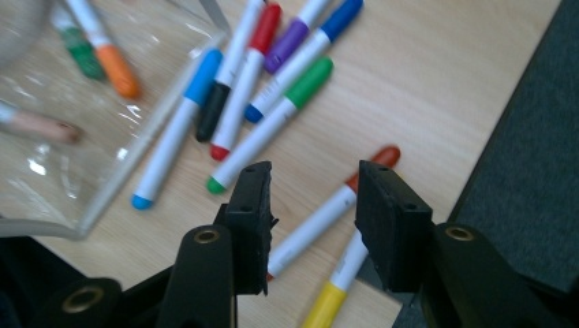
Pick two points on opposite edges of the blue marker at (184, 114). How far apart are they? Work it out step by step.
True span ≈ 13.5 cm
Opposite edges: (138, 208), (217, 49)
Span in pixels = √((217 − 138)² + (208 − 49)²) = 178 px
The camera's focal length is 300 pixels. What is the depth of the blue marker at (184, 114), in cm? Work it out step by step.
Depth = focal length × true span ÷ span in pixels = 300 × 13.5 ÷ 178 = 22.8 cm
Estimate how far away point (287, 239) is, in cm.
21.1
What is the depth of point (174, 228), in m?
0.223
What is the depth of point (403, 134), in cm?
23.0
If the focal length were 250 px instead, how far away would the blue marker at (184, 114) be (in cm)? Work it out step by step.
Depth = focal length × true span ÷ span in pixels = 250 × 13.5 ÷ 178 = 19.0 cm
